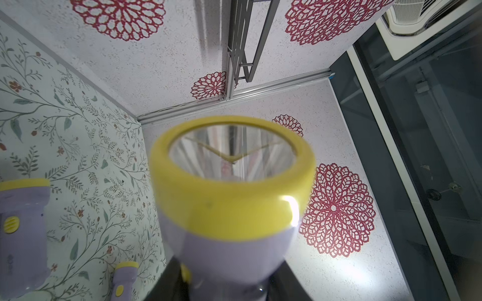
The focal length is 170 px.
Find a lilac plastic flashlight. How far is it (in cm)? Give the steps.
Pixel: (126, 269)
Edge pixels: (113, 279), (133, 283)
Size in pixels = √((133 - 113)² + (283 - 279)²) = 20 px
True size ≈ 4.0 cm
Depth = focal length × true size / size in pixels = 170 × 4.0 / 20 = 34.0 cm
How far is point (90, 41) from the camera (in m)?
0.369
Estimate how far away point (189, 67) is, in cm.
55.2
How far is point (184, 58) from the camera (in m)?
0.507
